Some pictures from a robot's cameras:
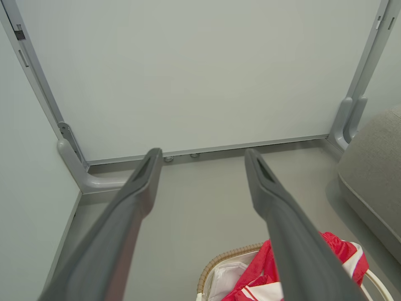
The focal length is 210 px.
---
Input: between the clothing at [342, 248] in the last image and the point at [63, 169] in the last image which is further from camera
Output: the point at [63, 169] in the last image
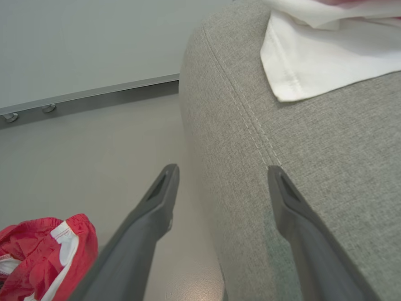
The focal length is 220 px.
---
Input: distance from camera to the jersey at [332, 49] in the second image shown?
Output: 15.6 centimeters
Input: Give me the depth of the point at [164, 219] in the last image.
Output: 8.5 centimeters
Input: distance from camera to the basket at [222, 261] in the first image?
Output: 38.0 centimeters
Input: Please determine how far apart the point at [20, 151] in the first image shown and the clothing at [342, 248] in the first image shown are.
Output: 62.9 centimeters
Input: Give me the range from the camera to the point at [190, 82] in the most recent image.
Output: 25.5 centimeters
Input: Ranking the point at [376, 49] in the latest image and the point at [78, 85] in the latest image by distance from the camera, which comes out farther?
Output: the point at [78, 85] in the latest image
